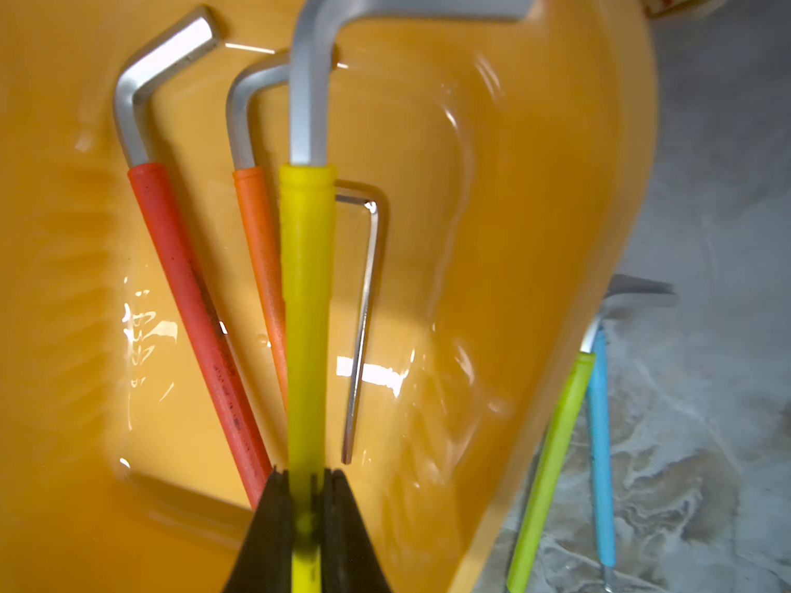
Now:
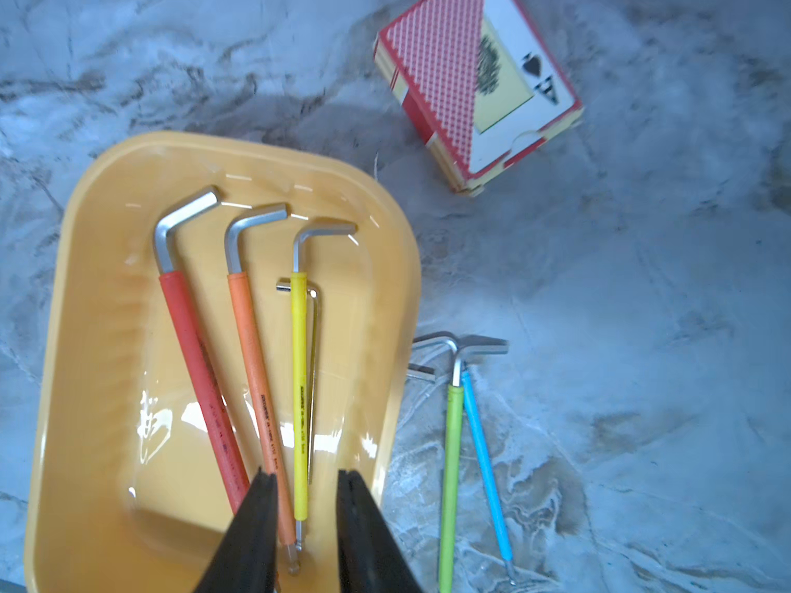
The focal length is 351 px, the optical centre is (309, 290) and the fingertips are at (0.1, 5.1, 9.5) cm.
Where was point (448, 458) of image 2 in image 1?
[549, 445]
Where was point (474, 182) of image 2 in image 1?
out of view
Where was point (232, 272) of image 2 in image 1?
[240, 167]
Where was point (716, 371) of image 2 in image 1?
out of view
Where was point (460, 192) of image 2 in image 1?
[667, 12]
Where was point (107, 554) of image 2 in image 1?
[95, 532]
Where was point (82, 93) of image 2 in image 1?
out of view
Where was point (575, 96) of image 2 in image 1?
out of view
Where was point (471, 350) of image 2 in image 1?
[617, 301]
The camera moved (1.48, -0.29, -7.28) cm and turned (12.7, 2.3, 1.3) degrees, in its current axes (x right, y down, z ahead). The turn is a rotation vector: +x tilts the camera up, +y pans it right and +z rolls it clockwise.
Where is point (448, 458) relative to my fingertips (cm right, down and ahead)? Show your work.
Match in image 1: (549, 445)
Lens distortion: small
Corrected for the turn = (549, 445) rotated by (-12.7, -2.3, -1.3) degrees = (564, 537)
Shift in x = 564 − 448 = 116 px
Pixels from centre = 564 − 309 = 255 px
Depth = (focal length × move right − pixels from centre × move ahead) ÷ shift = (351 × 1.48 − 255 × (-7.28)) ÷ 116 = (519.48 − (-1856.4)) ÷ 116 = 2375.88 ÷ 116 = 20.5 cm
Right of the camera ≈ 8.1 cm
Down from the camera ≈ 9.2 cm
Offset = (right, down, depth) − fingertips = (8.1, 9.2, 20.5) − (0.1, 5.1, 9.5) = (8.0, 4.1, 11.0) cm
Between the fingers? no
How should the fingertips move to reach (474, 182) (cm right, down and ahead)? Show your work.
Match in image 1: out of view, so can't triangulate
Estimated depth ≈ 18.3 cm
Right of the camera ≈ 8.7 cm
Down from the camera ≈ -5.3 cm
Offset = (right, down, depth) − fingertips = (8.7, -5.3, 18.3) − (0.1, 5.1, 9.5) = (8.6, -10.4, 8.8) cm
Between the fingers? no
